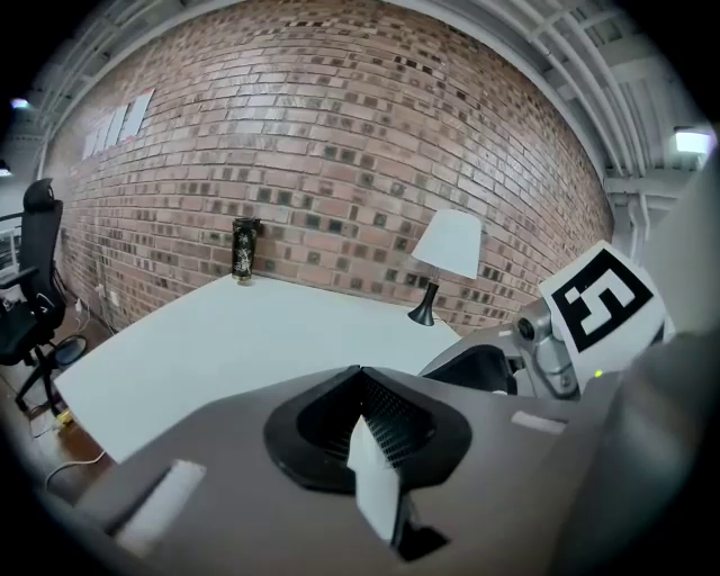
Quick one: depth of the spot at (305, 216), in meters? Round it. approx. 0.54 meters
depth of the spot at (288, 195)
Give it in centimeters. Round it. approx. 51 centimeters
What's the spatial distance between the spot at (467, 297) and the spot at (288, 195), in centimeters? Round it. approx. 84 centimeters
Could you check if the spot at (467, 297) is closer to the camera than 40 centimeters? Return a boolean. false
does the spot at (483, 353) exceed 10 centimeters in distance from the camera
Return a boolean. true
